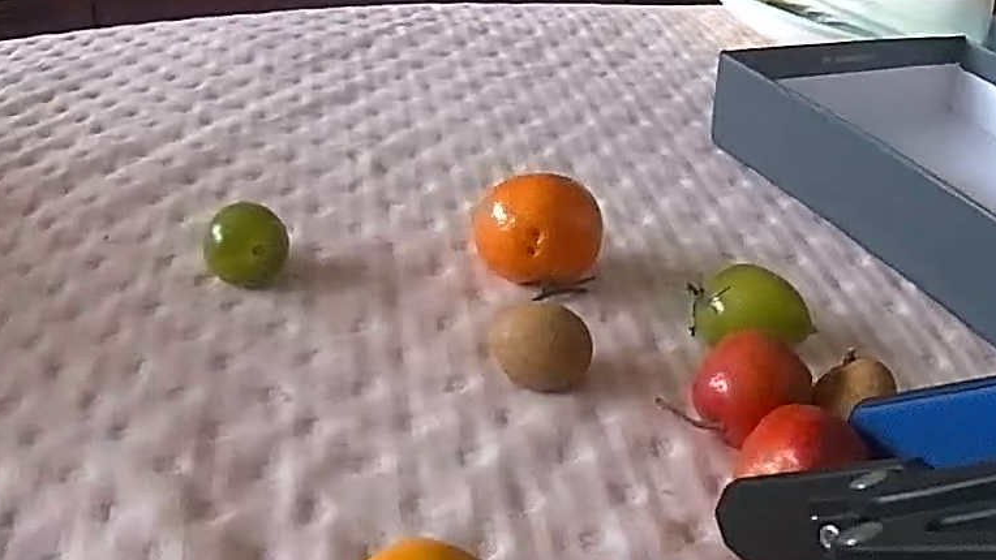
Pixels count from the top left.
Pushing the small brown fruit at (536, 339) away from the larger green fruit at (746, 297): right or left, camera view? -> left
Taking error as where the robot ended minus where it should be, in image x increasing rightward: if it should be at the small brown fruit at (536, 339) but ended at the small red fruit at (752, 374), is the error positive or negative? -> positive
If you had to point to where the small red fruit at (752, 374) isn't, would you point left or right of centre? -> left
Would the larger green fruit at (746, 297) be on the left or right hand side of a person looking over the camera's shoulder? -> right
